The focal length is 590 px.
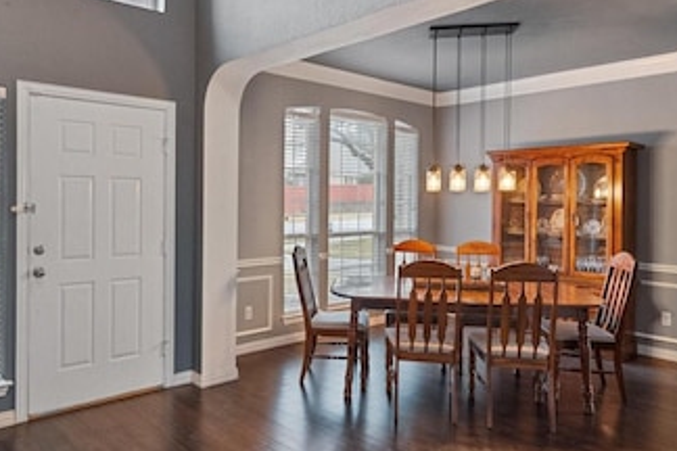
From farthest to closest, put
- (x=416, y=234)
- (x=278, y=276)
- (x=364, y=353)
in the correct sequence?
(x=416, y=234)
(x=278, y=276)
(x=364, y=353)

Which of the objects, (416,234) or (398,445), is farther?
(416,234)

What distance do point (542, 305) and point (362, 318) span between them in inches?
66.3

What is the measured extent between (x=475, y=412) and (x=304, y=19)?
8.70 ft

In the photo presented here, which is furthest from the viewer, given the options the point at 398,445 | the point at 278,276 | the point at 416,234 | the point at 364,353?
the point at 416,234

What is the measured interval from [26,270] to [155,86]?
148 cm

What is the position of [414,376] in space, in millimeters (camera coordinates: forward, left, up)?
(4583, -569, -1153)

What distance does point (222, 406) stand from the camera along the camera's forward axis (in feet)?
12.6

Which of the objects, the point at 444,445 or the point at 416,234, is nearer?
the point at 444,445

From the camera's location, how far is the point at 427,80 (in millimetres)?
6190

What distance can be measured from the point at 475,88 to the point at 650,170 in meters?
1.93

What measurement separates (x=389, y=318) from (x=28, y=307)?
243cm

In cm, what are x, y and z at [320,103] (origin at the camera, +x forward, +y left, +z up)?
(560, 19, 118)

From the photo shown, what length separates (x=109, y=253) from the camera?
381cm

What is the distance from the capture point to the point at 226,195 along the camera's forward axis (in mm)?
4275

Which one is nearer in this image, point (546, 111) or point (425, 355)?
point (425, 355)

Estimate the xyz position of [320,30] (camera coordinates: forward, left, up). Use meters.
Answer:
(3.25, 0.11, 1.10)

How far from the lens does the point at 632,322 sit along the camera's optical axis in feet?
17.6

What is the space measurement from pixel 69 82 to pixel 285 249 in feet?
8.21

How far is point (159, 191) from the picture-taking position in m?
4.04

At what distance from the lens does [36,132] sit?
340 cm

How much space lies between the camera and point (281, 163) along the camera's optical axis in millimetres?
5319

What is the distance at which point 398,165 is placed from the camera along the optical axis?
657 centimetres
